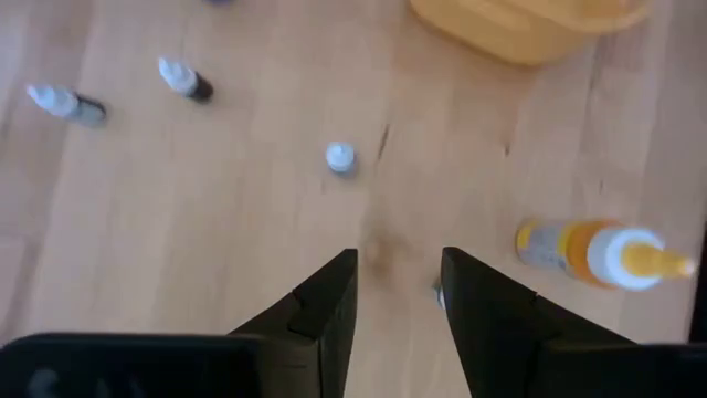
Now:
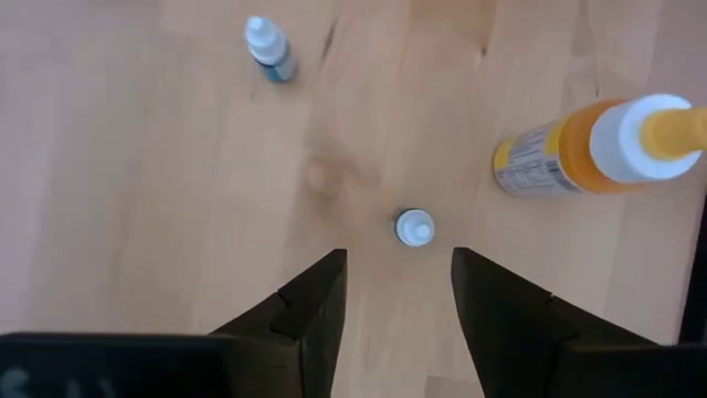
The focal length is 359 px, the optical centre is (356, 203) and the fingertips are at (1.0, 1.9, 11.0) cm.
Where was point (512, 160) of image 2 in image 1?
[531, 246]
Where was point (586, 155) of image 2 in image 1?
[583, 259]
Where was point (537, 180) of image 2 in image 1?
[549, 265]
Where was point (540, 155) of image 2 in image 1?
[553, 251]
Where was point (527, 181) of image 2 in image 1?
[542, 264]
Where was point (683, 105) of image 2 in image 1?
[652, 242]
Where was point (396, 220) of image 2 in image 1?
[437, 289]
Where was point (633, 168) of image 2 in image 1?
[613, 276]
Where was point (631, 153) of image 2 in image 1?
[613, 265]
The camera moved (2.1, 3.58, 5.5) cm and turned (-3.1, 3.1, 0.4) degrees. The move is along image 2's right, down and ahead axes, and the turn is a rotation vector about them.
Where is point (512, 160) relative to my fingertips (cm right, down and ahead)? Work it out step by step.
In image 1: (531, 246)
Lens distortion: small
Corrected for the turn = (531, 246) rotated by (3.1, -3.1, -0.4) degrees = (507, 224)
Disparity in y = 224 - 160 = 64 px
Pixels from centre = 224 - 203 = 21 px
Depth = (focal length * move down - pixels from centre * move ahead) / disparity = (359 * 3.58 - 21 * 5.5) / 64 = (1285.22 - 115.5) / 64 = 1169.72 / 64 = 18.3 cm
Right of the camera = (x - centre x) * depth / focal length = (512 - 356) * 18.3 / 359 = 8.0 cm
Down from the camera = (y - centre y) * depth / focal length = (160 - 203) * 18.3 / 359 = -2.2 cm
Offset = (right, down, depth) - fingertips = (8.0, -2.2, 18.3) - (1.0, 1.9, 11.0) = (7.0, -4.1, 7.3) cm
Would the fingertips close on that exact spot? no
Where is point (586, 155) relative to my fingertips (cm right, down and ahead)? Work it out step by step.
In image 1: (583, 259)
Lens distortion: small
Corrected for the turn = (583, 259) rotated by (3.1, -3.1, -0.4) degrees = (556, 236)
Disparity in y = 236 - 155 = 81 px
Pixels from centre = 236 - 203 = 33 px
Depth = (focal length * move down - pixels from centre * move ahead) / disparity = (359 * 3.58 - 33 * 5.5) / 81 = (1285.22 - 181.5) / 81 = 1103.72 / 81 = 13.6 cm
Right of the camera = (x - centre x) * depth / focal length = (586 - 356) * 13.6 / 359 = 8.7 cm
Down from the camera = (y - centre y) * depth / focal length = (155 - 203) * 13.6 / 359 = -1.8 cm
Offset = (right, down, depth) - fingertips = (8.7, -1.8, 13.6) - (1.0, 1.9, 11.0) = (7.7, -3.7, 2.6) cm
Would the fingertips close on that exact spot? no
